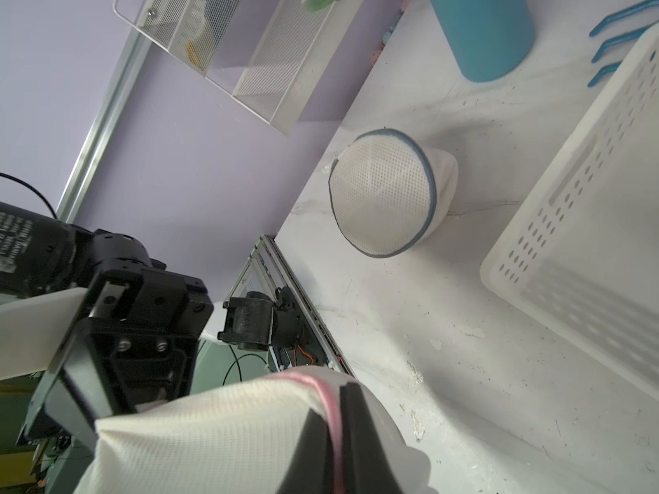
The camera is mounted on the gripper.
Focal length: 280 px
In this picture, the white basket located at (611, 258) is left of the gripper or right?
Right

Range to the white basket located at (611, 258)?
About 269 millimetres

